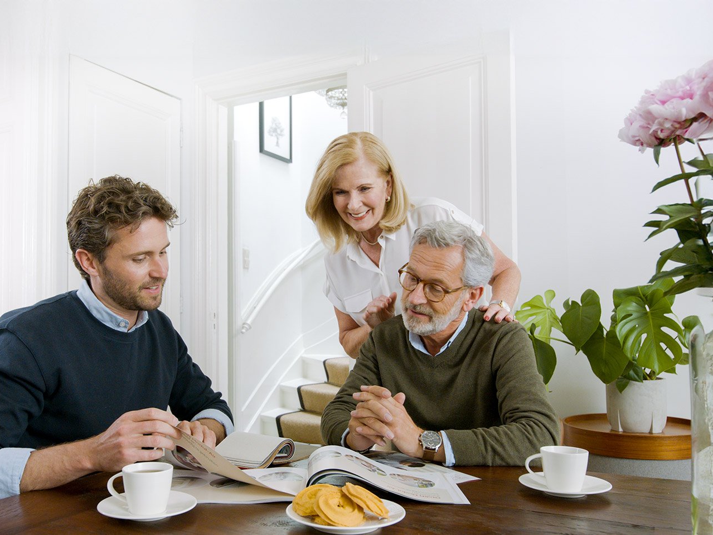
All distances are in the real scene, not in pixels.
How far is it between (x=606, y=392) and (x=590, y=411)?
38 cm

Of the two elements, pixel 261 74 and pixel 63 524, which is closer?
pixel 63 524

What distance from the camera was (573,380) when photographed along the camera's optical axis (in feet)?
9.33

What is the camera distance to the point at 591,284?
2.86 metres

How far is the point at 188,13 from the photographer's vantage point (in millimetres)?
3925

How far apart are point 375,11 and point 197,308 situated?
70.8 inches

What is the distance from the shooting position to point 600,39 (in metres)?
2.88

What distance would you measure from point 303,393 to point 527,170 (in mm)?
2166

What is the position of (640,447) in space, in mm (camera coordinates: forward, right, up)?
(2290, 888, -564)

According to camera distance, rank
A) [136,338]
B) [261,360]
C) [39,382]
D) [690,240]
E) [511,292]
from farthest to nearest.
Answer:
[261,360] > [511,292] > [136,338] > [39,382] > [690,240]

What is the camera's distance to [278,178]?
5.14m

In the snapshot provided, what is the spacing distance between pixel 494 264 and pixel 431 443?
80cm

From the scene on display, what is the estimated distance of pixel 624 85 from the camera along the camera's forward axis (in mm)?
2823

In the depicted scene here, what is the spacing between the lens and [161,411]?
1.25 meters

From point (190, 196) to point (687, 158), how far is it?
241 cm

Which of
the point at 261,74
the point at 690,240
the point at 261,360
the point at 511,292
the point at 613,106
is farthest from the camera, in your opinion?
the point at 261,360

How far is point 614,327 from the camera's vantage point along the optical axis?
241 cm

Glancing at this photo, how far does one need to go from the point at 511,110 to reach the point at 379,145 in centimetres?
91

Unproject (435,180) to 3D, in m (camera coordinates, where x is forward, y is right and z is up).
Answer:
(3.10, 0.34, 0.38)

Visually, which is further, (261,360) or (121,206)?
(261,360)

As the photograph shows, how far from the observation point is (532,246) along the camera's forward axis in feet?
9.76

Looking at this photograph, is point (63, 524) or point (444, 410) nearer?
point (63, 524)

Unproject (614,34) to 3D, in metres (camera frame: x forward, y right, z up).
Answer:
(2.85, 1.01, 0.92)
